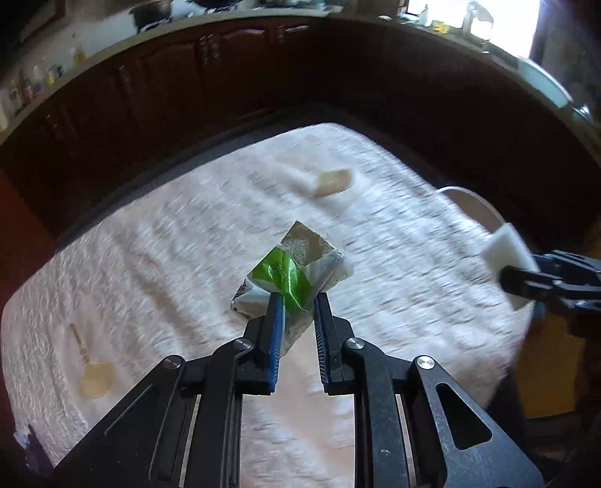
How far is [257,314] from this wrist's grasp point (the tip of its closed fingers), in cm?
2.7

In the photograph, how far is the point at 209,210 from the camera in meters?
0.270

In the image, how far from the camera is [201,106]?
0.990 meters

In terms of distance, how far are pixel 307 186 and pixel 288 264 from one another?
177mm

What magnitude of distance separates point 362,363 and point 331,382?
0.012 metres

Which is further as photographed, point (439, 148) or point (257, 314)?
point (439, 148)

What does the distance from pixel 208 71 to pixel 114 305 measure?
1.174 metres

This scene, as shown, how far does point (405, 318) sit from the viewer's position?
197mm

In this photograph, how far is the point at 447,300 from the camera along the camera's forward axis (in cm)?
19.9

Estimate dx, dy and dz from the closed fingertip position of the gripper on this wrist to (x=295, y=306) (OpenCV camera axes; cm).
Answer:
(-0.1, 0.1, 0.4)

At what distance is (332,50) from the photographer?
43.50 inches

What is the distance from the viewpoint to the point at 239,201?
0.914 ft

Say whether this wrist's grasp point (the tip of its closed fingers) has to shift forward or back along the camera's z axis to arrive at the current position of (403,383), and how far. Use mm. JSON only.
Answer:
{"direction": "back", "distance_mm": 68}

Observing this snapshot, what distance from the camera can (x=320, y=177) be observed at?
30.3cm

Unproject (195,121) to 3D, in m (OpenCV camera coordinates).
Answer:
(-0.554, -0.668, 1.036)

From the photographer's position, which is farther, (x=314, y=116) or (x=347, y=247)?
(x=314, y=116)

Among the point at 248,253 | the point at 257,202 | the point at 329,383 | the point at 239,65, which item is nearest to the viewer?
the point at 329,383

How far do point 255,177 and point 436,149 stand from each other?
3.981 feet

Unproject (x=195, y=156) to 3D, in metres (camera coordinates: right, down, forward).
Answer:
(-0.592, -0.513, 1.178)

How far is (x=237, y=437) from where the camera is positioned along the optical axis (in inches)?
1.83

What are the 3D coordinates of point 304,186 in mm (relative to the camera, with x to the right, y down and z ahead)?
(9, -76, 293)

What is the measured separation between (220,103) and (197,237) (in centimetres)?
116.0

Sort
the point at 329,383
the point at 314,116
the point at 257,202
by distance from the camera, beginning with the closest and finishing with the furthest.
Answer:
the point at 329,383
the point at 257,202
the point at 314,116

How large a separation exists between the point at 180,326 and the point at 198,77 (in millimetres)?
1190

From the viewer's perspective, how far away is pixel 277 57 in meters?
1.019

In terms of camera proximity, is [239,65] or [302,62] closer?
[239,65]

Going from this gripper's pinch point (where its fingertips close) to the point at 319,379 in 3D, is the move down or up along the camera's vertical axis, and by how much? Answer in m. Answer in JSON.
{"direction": "down", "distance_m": 0.076}
